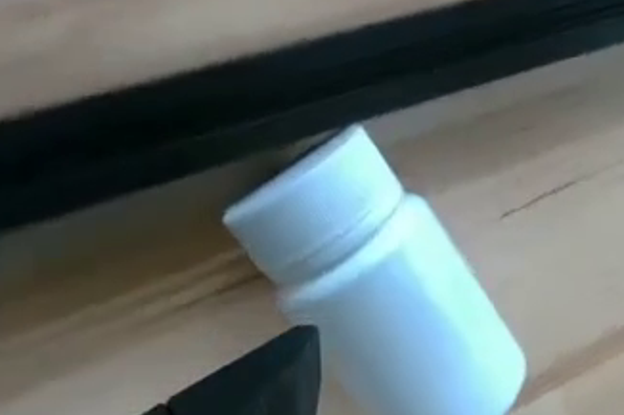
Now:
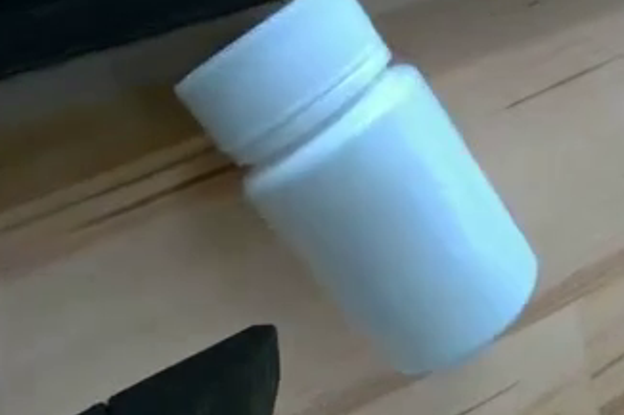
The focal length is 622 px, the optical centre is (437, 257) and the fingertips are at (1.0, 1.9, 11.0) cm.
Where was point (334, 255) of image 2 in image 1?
[353, 361]
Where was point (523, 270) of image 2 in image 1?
[513, 371]
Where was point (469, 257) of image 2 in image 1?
[468, 365]
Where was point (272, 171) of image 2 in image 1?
[303, 290]
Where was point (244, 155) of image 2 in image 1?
[280, 276]
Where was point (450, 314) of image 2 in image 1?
[449, 409]
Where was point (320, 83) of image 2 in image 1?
[345, 221]
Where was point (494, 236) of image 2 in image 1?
[488, 344]
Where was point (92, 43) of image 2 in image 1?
[155, 179]
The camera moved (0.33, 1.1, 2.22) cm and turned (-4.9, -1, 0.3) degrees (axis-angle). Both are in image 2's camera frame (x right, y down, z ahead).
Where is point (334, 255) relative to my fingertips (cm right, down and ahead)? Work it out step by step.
Match in image 1: (353, 361)
Lens distortion: small
Corrected for the turn = (353, 361) rotated by (4.9, 1, -0.3) degrees = (365, 307)
Parallax in y = 307 - 255 = 52 px
Pixels from centre = 307 - 257 = 50 px
Depth = (focal length * move down - pixels from centre * move ahead) / parallax = (622 * 1.1 - 50 * 2.22) / 52 = (684.2 - 111) / 52 = 573.2 / 52 = 11.0 cm
Right of the camera = (x - centre x) * depth / focal length = (334 - 437) * 11.0 / 622 = -1.8 cm
Down from the camera = (y - centre y) * depth / focal length = (255 - 257) * 11.0 / 622 = 0.0 cm
From the fingertips = (right, down, depth) - fingertips = (-1.8, 0.0, 11.0) - (1.0, 1.9, 11.0) = (-2.8, -1.9, 0.0) cm
Would closing now pinch that exact spot? no
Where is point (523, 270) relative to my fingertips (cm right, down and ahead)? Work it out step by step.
Match in image 1: (513, 371)
Lens distortion: small
Corrected for the turn = (513, 371) rotated by (4.9, 1, -0.3) degrees = (524, 317)
Parallax in y = 317 - 270 = 47 px
Pixels from centre = 317 - 257 = 60 px
Depth = (focal length * move down - pixels from centre * move ahead) / parallax = (622 * 1.1 - 60 * 2.22) / 47 = (684.2 - 133.2) / 47 = 551 / 47 = 11.7 cm
Right of the camera = (x - centre x) * depth / focal length = (523 - 437) * 11.7 / 622 = 1.6 cm
Down from the camera = (y - centre y) * depth / focal length = (270 - 257) * 11.7 / 622 = 0.2 cm
From the fingertips = (right, down, depth) - fingertips = (1.6, 0.2, 11.7) - (1.0, 1.9, 11.0) = (0.6, -1.7, 0.7) cm
Would closing now pinch that exact spot? maybe
